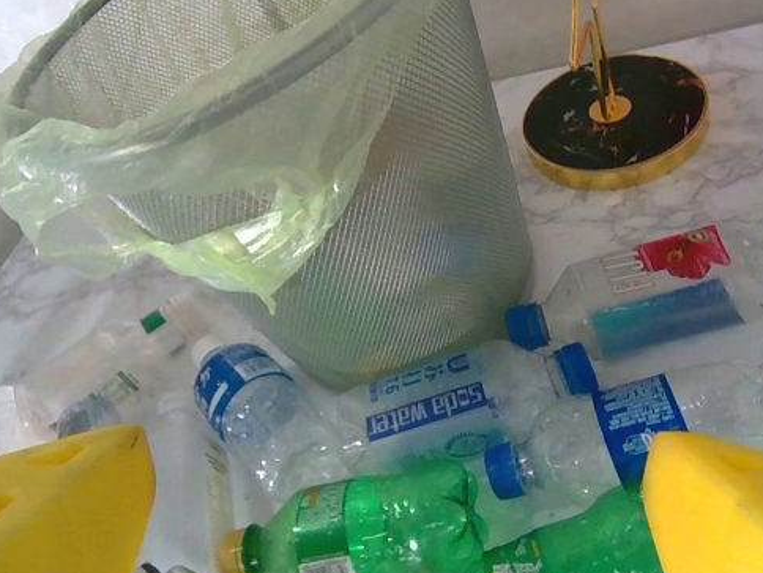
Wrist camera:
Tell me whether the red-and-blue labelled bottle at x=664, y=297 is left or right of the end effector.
right

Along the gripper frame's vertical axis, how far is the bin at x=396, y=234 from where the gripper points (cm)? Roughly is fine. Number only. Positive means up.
-7

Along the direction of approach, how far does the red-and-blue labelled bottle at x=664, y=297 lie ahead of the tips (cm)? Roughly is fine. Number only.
26

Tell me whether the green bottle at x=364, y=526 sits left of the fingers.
yes

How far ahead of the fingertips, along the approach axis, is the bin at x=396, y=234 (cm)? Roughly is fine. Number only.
22

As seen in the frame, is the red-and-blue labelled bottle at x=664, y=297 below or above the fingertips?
above

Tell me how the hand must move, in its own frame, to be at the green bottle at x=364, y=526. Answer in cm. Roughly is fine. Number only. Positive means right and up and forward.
(-2, -22, 17)

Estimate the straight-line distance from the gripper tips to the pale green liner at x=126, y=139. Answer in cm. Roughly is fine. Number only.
18

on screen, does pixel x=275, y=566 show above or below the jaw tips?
below

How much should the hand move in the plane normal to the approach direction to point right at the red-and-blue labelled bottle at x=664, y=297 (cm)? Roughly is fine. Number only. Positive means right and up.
(16, -13)

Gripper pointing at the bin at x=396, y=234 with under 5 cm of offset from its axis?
no

